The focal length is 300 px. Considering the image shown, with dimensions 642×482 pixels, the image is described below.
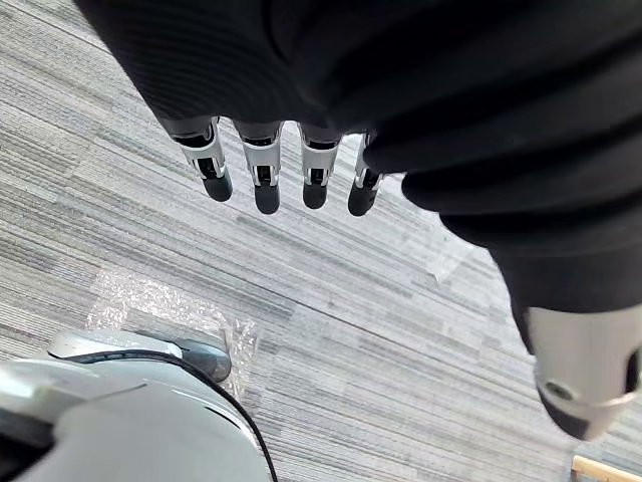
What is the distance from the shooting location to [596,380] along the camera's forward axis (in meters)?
0.080

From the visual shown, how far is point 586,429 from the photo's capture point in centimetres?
9.2

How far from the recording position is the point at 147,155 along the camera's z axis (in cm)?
62.7

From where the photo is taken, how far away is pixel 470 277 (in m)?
0.896

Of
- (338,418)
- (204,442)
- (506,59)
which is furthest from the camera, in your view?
(338,418)

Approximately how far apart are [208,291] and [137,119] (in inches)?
15.00

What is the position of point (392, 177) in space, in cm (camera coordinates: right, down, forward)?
(18.1, -20.3, 84.8)

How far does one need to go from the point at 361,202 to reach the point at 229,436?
0.513ft

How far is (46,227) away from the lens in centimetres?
55.0

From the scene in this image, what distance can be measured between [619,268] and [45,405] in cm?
19.4

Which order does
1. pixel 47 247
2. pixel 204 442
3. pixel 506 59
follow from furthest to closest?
pixel 47 247, pixel 204 442, pixel 506 59

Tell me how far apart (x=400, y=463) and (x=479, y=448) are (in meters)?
0.250

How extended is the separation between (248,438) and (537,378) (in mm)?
203

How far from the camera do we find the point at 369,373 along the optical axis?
0.736 meters

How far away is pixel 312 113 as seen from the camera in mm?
81

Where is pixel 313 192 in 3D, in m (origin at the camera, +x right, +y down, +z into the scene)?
(-0.009, -0.035, 0.184)

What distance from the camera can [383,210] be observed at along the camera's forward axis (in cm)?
81.8

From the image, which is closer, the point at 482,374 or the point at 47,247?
the point at 47,247

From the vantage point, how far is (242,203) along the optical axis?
0.682 metres

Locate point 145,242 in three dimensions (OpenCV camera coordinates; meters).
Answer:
(-0.356, -0.015, 0.601)

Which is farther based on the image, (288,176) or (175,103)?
(288,176)

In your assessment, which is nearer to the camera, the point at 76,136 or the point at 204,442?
the point at 204,442

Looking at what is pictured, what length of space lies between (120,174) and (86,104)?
15.2 centimetres
